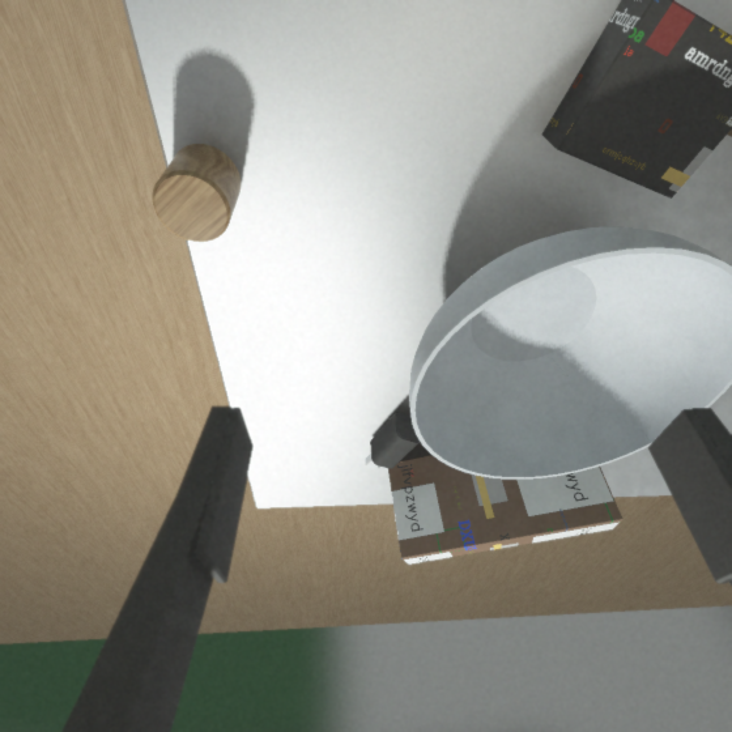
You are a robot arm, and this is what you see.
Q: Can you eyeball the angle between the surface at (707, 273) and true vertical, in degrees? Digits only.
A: 19
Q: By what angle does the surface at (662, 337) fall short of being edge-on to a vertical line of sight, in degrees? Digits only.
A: 41
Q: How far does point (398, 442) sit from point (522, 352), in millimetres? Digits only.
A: 114
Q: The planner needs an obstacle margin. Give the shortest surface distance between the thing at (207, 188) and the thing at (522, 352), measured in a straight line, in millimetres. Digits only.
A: 108
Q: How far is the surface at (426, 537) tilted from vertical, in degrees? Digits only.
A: 12
